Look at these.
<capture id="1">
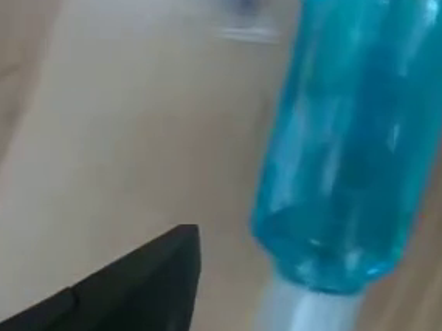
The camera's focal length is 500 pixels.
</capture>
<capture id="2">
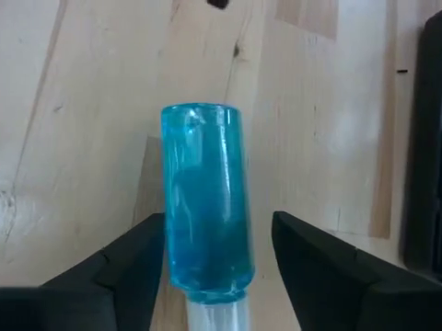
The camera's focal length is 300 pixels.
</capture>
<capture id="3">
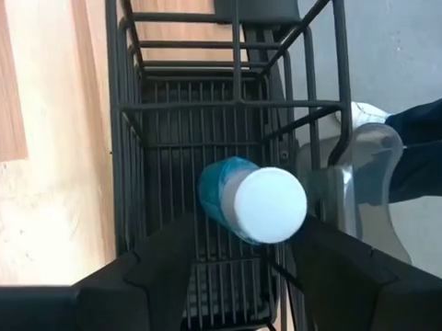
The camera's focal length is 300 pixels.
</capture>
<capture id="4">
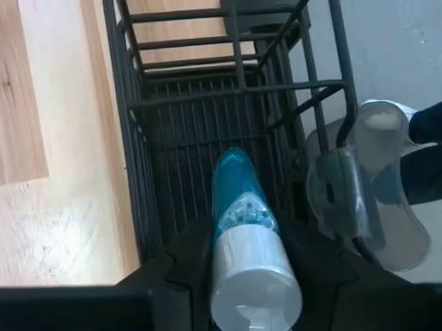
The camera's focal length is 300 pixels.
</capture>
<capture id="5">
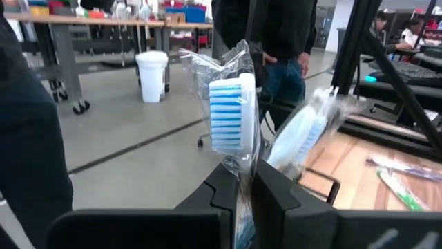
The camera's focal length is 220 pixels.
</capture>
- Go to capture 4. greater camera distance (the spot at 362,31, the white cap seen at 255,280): spot at 362,31
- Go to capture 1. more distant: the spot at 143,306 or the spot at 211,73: spot at 211,73
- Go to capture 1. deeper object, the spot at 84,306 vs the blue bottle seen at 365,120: blue bottle seen at 365,120
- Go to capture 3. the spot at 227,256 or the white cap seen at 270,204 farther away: spot at 227,256
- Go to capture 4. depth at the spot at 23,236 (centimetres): 16.8
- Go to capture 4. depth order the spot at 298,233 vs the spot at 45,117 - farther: spot at 45,117
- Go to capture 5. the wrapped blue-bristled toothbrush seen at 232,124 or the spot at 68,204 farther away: spot at 68,204
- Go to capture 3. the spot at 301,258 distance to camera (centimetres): 9.5
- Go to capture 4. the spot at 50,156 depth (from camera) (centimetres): 17.4
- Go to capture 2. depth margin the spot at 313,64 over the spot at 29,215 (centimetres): 5.9
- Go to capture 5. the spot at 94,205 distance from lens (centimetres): 131.2
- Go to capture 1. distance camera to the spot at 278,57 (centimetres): 11.5
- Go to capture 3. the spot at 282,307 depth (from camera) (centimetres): 18.6
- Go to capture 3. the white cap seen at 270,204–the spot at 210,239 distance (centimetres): 10.2
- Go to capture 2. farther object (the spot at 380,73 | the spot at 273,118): spot at 380,73
